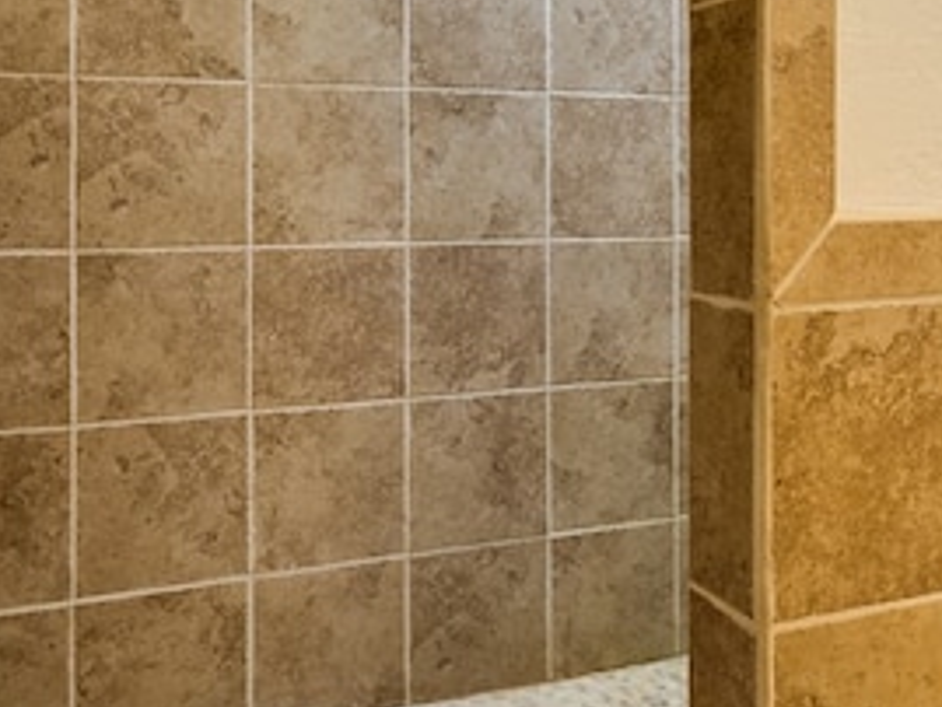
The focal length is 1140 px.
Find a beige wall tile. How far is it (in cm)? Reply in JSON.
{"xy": [880, 456], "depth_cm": 108.1}
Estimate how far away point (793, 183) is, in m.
1.033
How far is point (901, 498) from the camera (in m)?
1.095
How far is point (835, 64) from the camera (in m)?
1.058
